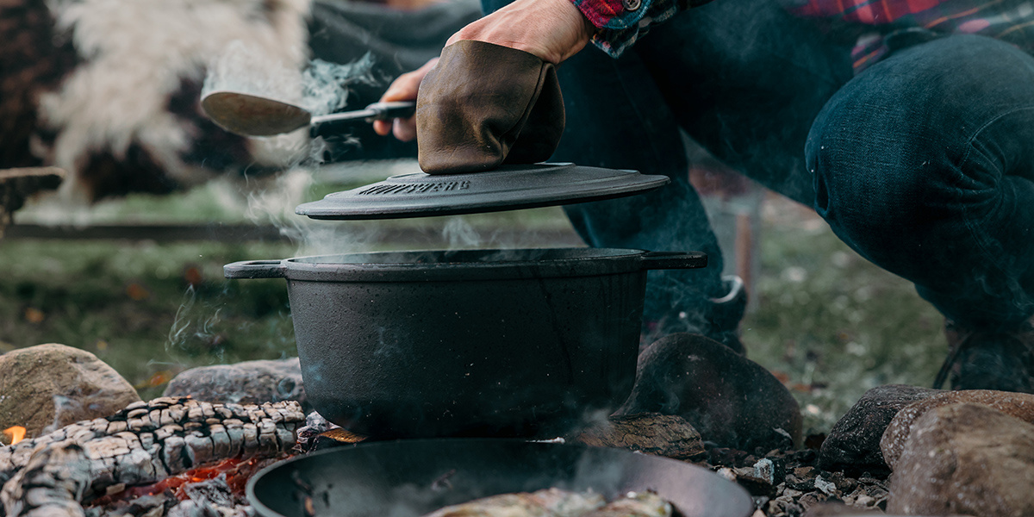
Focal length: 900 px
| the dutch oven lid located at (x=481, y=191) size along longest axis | 25 cm |
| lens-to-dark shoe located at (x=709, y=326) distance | 92 cm |
